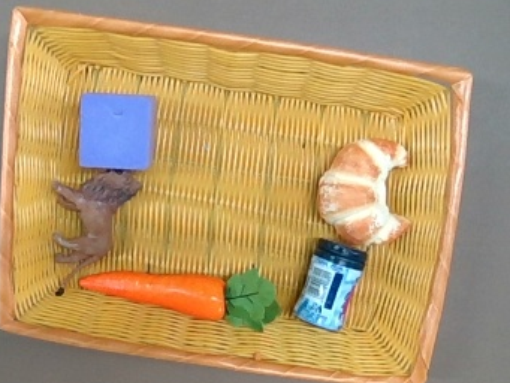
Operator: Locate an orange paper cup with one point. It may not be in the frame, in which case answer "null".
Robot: null
Operator: Where in the image can you see a purple cube? It may not be in the frame, in which case answer "null".
Robot: x=114, y=127
Operator: What's the depth of the yellow tray at x=15, y=177 in this frame? It may not be in the frame, in which case answer "null".
Robot: about 498 mm
